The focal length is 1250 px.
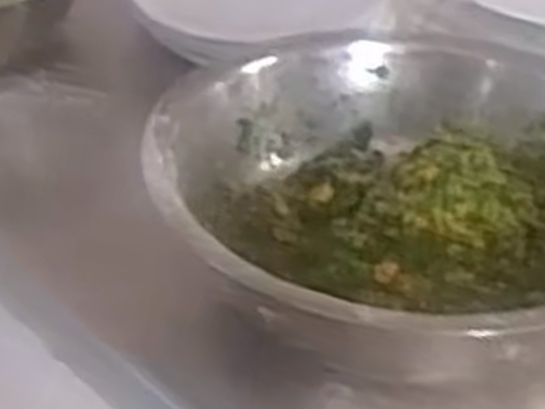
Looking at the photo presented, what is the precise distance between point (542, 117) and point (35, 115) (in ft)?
1.120

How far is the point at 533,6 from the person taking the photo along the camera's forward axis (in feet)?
3.285

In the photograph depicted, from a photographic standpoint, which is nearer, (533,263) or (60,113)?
(533,263)

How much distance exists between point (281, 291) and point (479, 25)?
48.0 cm

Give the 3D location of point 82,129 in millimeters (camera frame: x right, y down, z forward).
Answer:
(-130, -52, 857)

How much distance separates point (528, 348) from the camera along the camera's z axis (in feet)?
2.017

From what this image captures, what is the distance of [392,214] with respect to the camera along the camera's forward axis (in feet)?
2.210

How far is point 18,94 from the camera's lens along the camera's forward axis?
0.868 metres

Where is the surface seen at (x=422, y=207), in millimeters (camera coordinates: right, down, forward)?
(78, 2, 649)

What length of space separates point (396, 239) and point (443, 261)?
0.105 feet

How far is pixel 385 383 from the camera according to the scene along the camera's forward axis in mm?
624

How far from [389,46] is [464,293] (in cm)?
18.0

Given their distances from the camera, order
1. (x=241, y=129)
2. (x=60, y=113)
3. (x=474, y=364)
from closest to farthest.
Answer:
(x=474, y=364)
(x=241, y=129)
(x=60, y=113)

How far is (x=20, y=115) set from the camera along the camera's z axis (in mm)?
850

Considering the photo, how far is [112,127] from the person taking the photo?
0.864m

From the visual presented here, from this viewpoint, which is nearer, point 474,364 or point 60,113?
point 474,364

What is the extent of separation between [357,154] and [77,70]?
24.2 cm

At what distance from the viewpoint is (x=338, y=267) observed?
0.653 meters

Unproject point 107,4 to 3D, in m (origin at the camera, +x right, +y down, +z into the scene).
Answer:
(-0.124, -0.149, 0.924)

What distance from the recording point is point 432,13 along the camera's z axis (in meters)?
0.991

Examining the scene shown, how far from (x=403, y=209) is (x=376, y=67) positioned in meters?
0.149

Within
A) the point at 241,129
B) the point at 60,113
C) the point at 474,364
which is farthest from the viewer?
the point at 60,113
